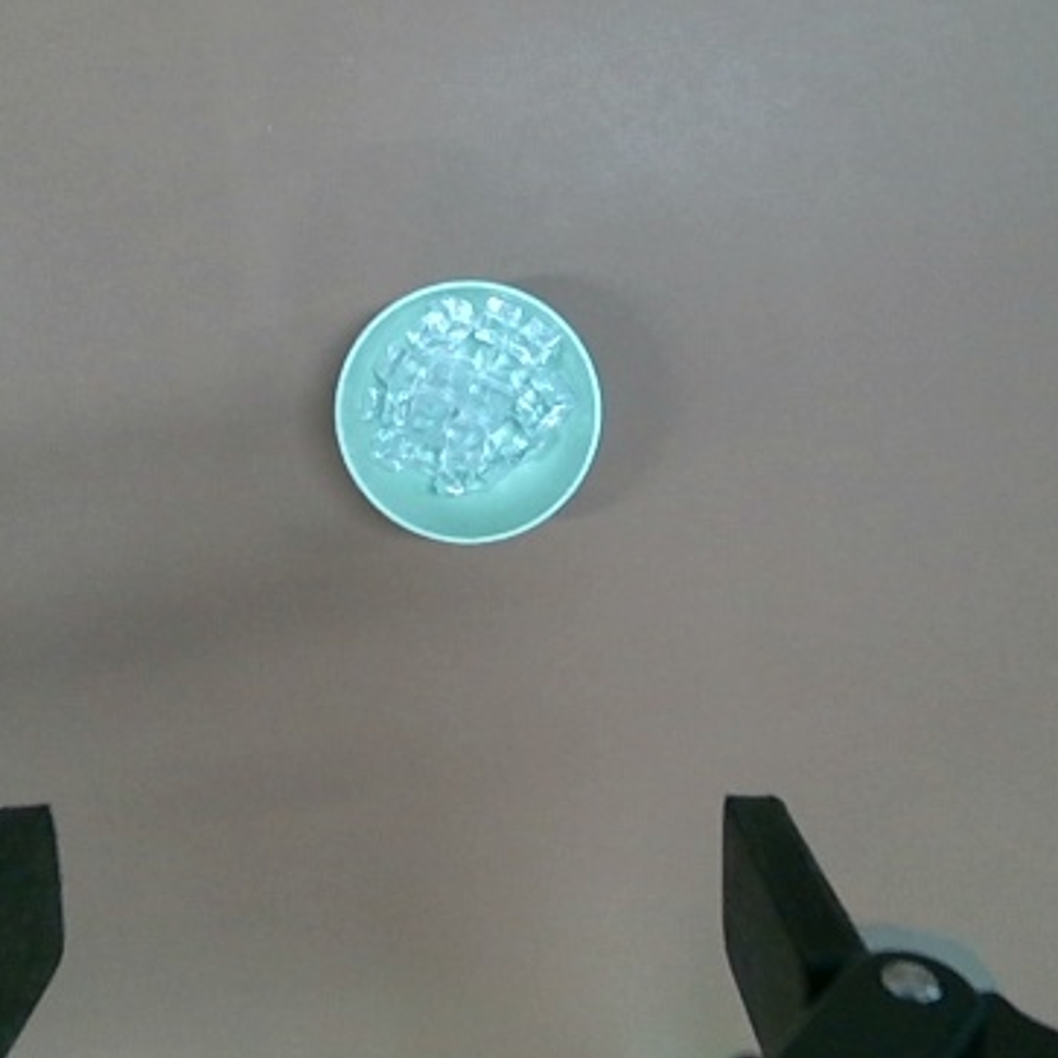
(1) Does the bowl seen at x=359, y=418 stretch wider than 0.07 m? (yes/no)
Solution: Yes.
